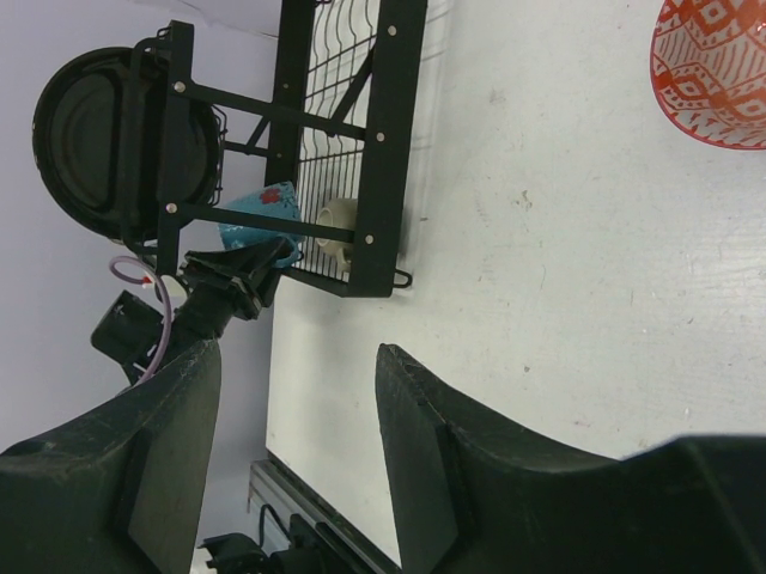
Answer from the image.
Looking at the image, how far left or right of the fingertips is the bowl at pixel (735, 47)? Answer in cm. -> Just about 21.6 centimeters to the right.
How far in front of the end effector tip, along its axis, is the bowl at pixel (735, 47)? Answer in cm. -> About 17.2 centimeters.
